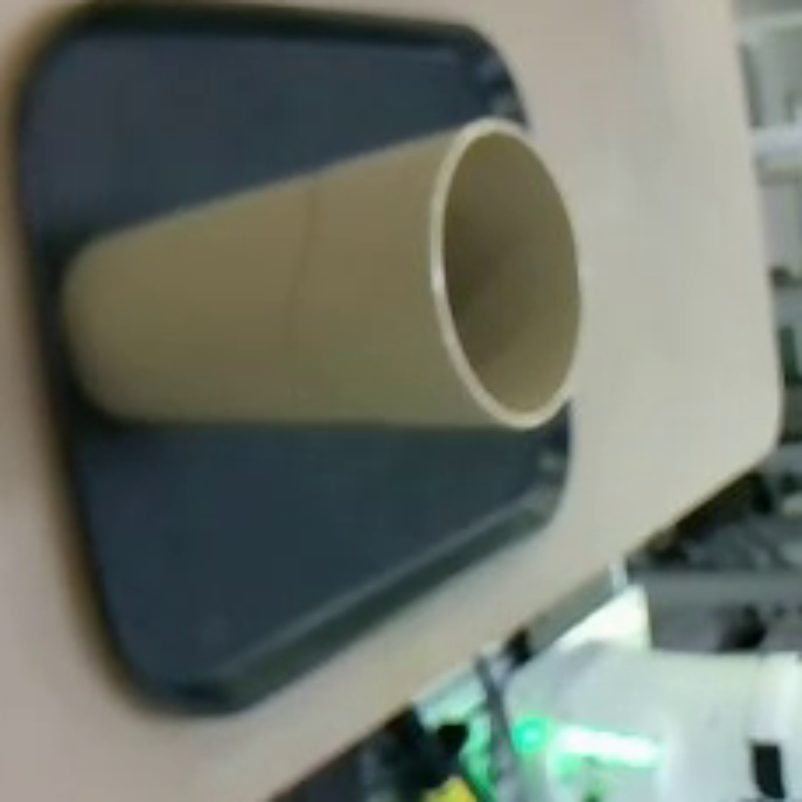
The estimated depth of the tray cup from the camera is 0.33 m.
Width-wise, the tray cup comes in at 0.07 m.
